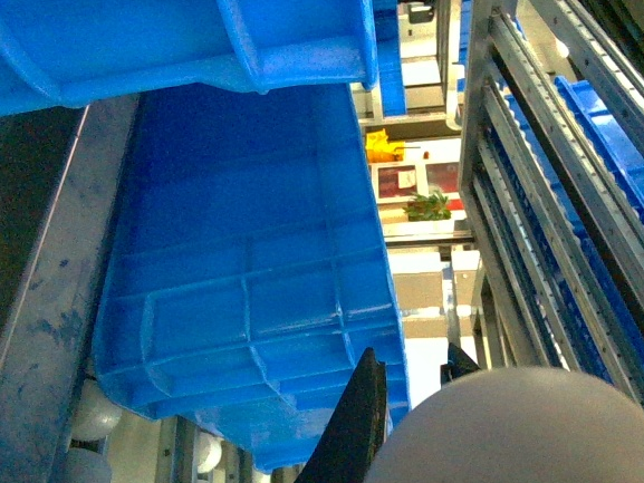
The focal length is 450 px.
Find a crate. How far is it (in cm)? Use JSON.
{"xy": [249, 292], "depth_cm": 24.1}
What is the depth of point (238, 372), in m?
0.25
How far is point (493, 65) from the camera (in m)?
1.07
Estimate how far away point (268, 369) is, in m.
0.25
